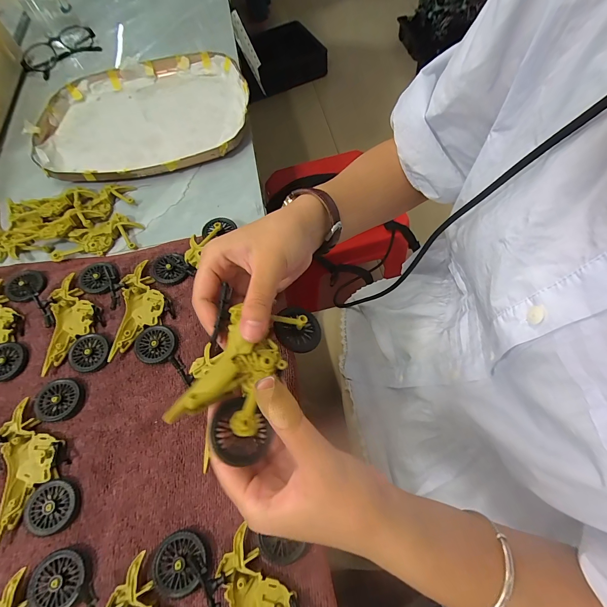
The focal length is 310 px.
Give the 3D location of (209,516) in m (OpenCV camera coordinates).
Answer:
(-0.072, 0.164, 0.238)

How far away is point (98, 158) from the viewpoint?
428 millimetres

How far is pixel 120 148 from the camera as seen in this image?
42.8 centimetres

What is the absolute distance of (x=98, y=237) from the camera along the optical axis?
359 mm

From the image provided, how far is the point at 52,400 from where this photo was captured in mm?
274

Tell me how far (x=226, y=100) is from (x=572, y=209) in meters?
0.460

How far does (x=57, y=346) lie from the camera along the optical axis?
297 millimetres

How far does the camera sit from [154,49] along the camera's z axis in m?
0.565

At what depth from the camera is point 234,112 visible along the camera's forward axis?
0.449m

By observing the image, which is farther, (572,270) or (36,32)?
(36,32)

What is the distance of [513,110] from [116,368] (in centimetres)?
38.4

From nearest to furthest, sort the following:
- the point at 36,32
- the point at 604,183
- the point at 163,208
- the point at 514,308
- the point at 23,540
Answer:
the point at 604,183 → the point at 514,308 → the point at 23,540 → the point at 163,208 → the point at 36,32

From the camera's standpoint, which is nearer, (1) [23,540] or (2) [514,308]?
(2) [514,308]

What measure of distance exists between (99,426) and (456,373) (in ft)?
1.117

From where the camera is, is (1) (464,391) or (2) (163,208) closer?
(1) (464,391)

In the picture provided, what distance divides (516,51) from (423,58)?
2048 millimetres

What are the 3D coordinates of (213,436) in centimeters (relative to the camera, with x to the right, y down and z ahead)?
(-5.2, 7.7, 18.0)

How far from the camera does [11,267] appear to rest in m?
0.354

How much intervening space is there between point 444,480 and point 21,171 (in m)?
0.651

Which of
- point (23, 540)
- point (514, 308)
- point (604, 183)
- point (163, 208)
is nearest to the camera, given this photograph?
point (604, 183)

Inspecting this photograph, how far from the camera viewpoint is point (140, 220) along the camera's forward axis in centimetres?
38.0

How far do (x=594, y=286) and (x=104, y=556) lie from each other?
366mm

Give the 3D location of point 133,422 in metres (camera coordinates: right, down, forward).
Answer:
(-0.149, 0.104, 0.272)
